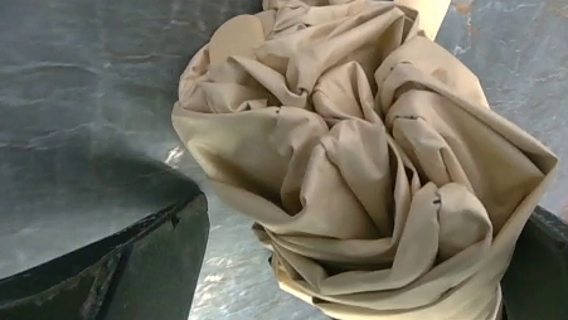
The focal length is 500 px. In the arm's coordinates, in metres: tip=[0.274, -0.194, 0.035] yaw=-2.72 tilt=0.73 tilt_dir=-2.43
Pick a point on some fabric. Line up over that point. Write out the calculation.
Fabric: at (333, 124)
Spot straight below the gripper: (289, 154)
Error right in the picture ≈ -0.013 m, after correcting for the viewing angle (in raw pixels, the point is right of the landing spot)
Error up in the picture ≈ 0.043 m
Picture right, in the arm's axes = (cos(yaw), sin(yaw)) = (cos(-2.72), sin(-2.72)) = (-0.912, -0.409)
Picture up, in the arm's axes = (-sin(yaw), cos(yaw)) = (0.409, -0.912)
Move = error right * picture right + error up * picture up = -0.013 * (-0.912, -0.409) + 0.043 * (0.409, -0.912) = (0.029, -0.034) m
Target = tip + move = (0.274, -0.194) + (0.029, -0.034) = (0.303, -0.228) m
Distance to move = sqrt(0.029^2 + (-0.034)^2) = 0.045 m
Lined up before moving (within 0.02 m)? 0.045 >= 0.02, so no
